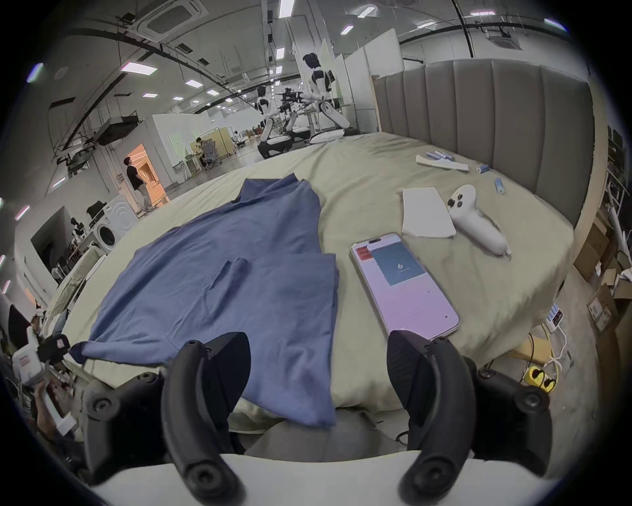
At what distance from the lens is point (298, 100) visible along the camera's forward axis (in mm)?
2034

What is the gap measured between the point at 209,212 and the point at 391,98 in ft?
3.260

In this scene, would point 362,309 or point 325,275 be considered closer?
point 362,309

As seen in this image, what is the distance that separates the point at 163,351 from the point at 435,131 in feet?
3.232

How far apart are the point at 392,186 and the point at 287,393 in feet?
1.319

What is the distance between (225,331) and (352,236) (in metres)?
0.214

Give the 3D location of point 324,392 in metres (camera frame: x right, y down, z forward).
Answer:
(0.007, 0.117, 0.130)

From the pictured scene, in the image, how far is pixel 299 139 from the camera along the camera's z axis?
4.307 m

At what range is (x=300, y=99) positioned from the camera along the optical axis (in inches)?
73.66

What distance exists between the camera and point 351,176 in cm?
45.4

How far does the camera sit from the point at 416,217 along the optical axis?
25.4 cm

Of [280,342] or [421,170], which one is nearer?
[280,342]

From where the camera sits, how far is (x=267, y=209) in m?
0.405

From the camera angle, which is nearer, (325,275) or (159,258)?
(325,275)

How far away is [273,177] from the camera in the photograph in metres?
0.604

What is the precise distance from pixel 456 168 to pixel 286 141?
12.617ft

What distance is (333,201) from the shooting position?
1.198ft

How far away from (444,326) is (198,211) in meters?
0.710

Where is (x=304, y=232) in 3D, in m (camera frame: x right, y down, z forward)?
(-0.018, -0.032, 0.293)

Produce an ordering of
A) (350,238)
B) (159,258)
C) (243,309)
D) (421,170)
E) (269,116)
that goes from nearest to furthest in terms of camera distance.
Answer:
(243,309), (350,238), (159,258), (421,170), (269,116)

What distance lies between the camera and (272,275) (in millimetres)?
238

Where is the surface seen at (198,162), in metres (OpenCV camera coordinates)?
(-4.415, -3.413, 5.626)

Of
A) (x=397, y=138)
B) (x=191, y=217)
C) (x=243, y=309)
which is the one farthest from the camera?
(x=397, y=138)
